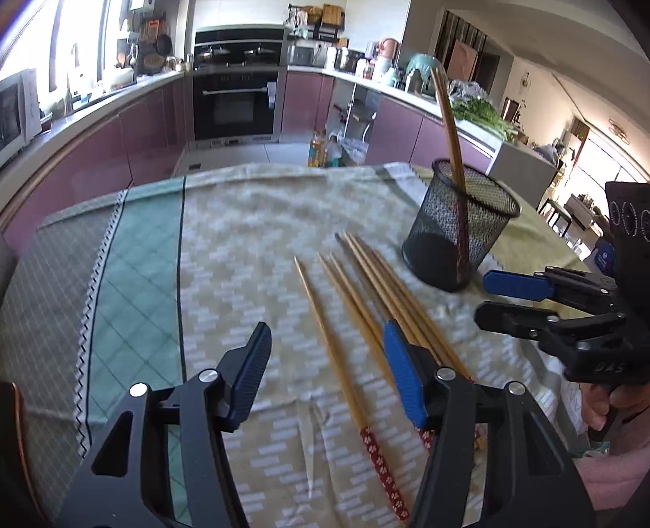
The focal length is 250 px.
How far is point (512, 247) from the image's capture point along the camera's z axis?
29.7 centimetres

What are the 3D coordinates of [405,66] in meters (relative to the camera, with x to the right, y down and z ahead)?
(0.587, -1.453, 1.362)

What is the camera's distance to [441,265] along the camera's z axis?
204 millimetres

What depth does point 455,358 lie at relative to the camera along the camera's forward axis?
16.7cm

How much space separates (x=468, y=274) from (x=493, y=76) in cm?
474.4

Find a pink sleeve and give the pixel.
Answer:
(616, 480)

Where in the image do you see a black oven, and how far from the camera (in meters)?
[237,95], 1.762 meters

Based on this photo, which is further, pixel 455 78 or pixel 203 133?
pixel 455 78

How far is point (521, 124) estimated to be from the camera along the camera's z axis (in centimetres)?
319.6

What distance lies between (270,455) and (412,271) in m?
0.191

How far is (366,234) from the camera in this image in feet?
0.844

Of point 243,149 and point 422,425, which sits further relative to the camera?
point 243,149

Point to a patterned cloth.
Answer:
(243,243)

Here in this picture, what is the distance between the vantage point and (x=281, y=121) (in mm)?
2094

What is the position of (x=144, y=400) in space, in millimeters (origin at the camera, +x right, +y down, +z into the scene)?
(-55, 42, 54)

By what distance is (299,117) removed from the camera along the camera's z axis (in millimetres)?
2119

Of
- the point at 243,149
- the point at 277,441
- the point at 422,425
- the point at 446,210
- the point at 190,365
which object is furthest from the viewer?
the point at 243,149

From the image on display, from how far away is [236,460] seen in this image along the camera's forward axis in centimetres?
10.3

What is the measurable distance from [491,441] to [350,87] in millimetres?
2004

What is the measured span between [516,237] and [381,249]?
10.36 inches
